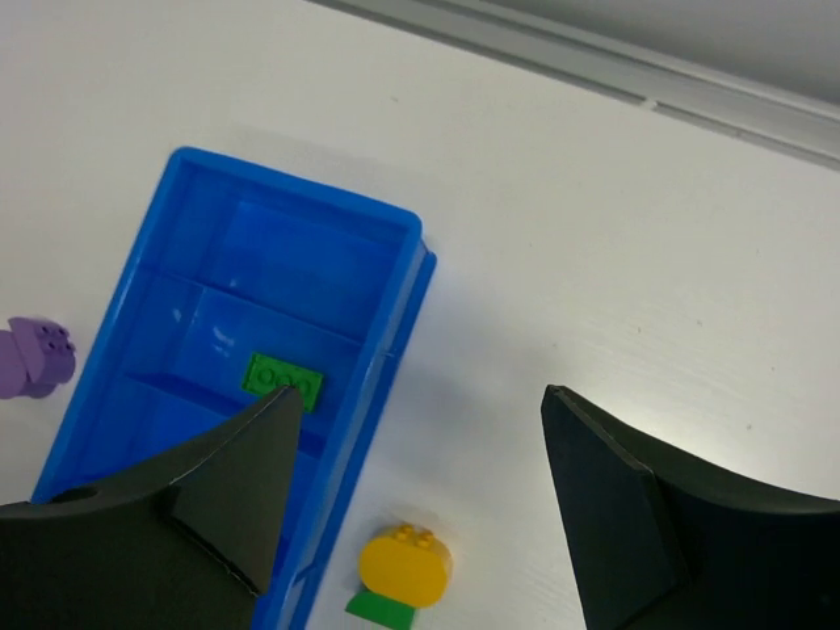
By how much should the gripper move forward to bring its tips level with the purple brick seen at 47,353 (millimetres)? The approach-axis offset between the TCP and the purple brick seen at 47,353 is 186 millimetres.
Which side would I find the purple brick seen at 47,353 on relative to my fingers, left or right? To reach the purple brick seen at 47,353, the hand has to go left.
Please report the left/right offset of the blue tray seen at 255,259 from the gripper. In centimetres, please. The horizontal offset in the image from the tool tip to the blue tray seen at 255,259 is 14.2 centimetres left.
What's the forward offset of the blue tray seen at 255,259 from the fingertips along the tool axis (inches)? The approach depth from the fingertips to the blue tray seen at 255,259 is about 9.6 inches.
